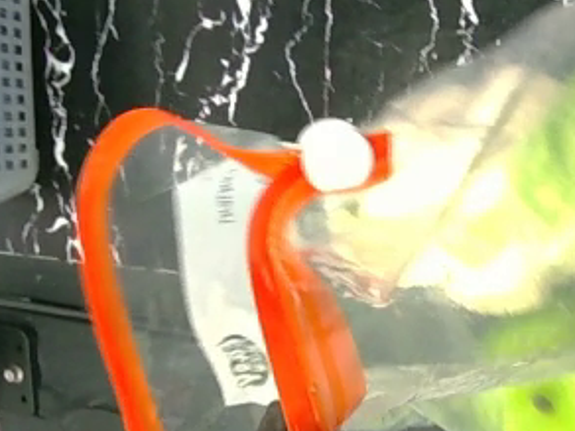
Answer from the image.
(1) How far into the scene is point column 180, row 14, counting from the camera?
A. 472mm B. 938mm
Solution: A
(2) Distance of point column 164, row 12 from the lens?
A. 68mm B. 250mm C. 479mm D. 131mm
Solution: C
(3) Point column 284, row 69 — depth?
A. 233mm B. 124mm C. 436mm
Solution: C
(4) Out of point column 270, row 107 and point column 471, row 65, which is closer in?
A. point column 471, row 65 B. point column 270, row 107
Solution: A
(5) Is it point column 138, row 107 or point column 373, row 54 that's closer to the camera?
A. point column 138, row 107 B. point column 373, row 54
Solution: B
